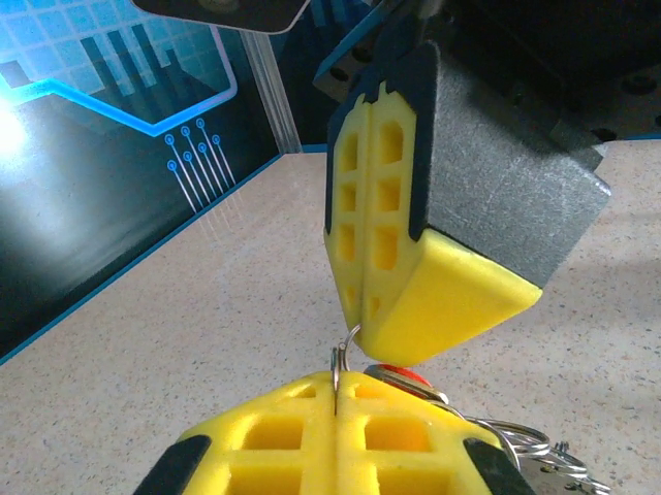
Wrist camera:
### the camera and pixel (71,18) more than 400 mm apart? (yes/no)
Yes

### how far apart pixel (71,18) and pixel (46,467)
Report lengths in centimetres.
Approx. 54.7 cm

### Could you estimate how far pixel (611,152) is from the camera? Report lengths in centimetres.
Approx. 51.2 cm

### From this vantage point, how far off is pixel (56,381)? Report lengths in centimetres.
Approx. 41.9 cm

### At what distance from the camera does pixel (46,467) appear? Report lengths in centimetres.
Approx. 32.7 cm

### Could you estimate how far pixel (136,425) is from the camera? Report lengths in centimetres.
Approx. 34.0 cm

